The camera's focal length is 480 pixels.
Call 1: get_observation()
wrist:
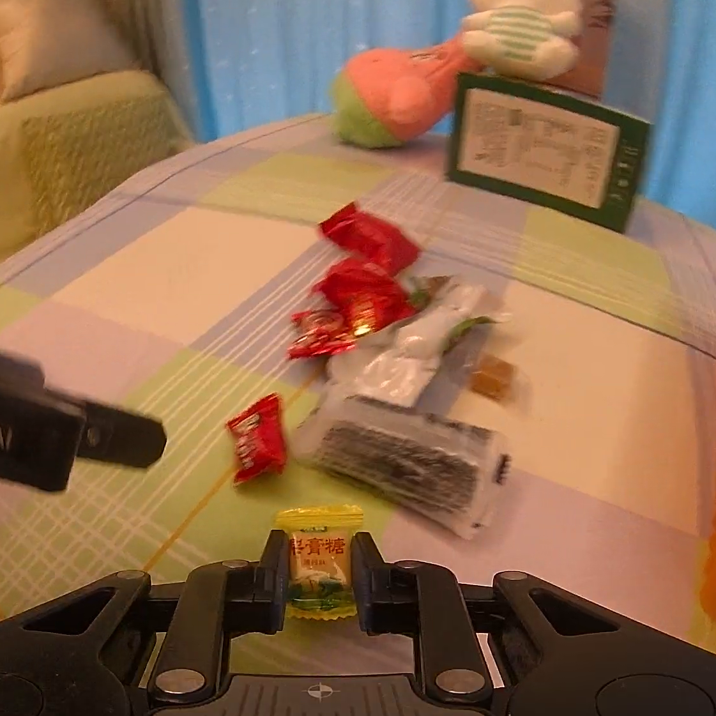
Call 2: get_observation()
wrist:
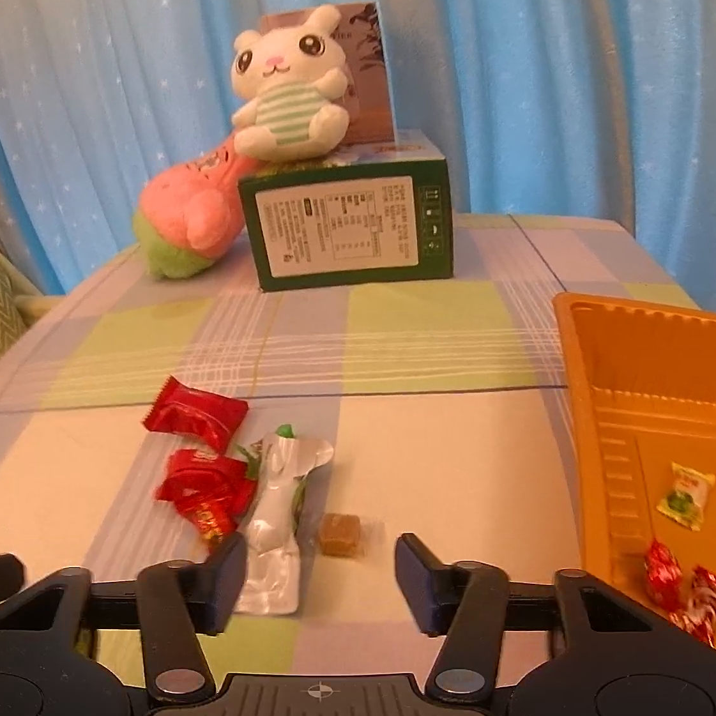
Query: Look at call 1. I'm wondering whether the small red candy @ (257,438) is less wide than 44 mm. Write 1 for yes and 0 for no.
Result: 1
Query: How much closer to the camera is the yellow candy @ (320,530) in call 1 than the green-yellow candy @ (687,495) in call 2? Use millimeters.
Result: 77
